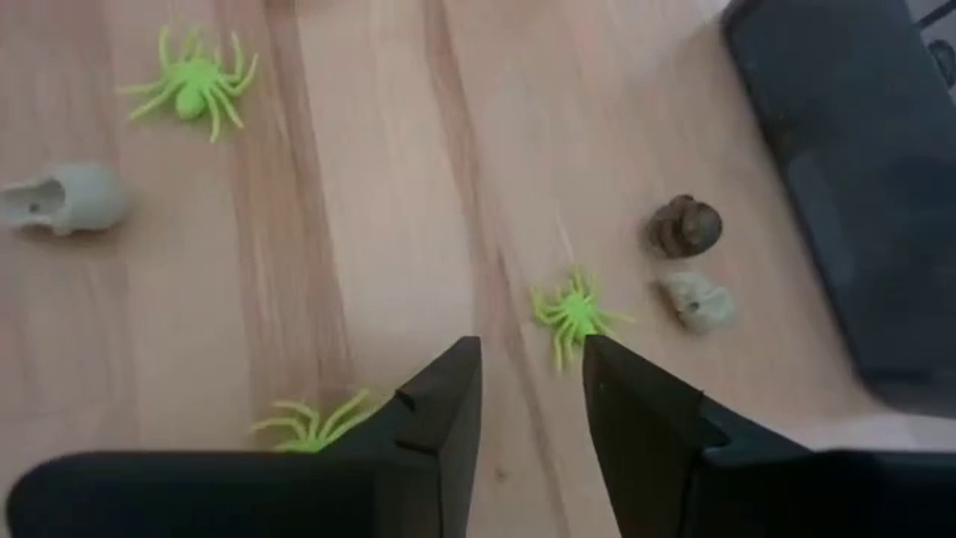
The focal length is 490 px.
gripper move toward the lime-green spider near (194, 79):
86mm to the left, 58mm up and 39mm forward
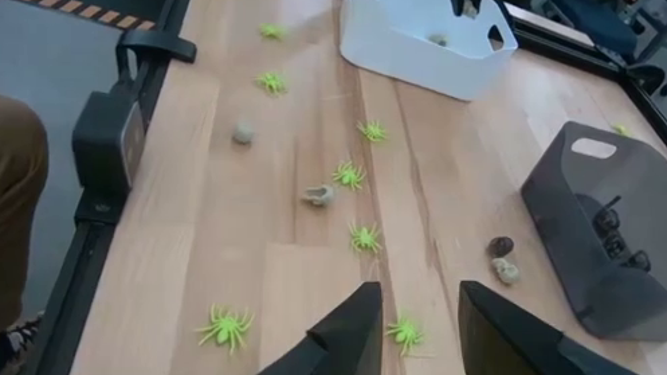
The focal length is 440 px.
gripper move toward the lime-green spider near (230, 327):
96mm to the left, 92mm down and 122mm forward
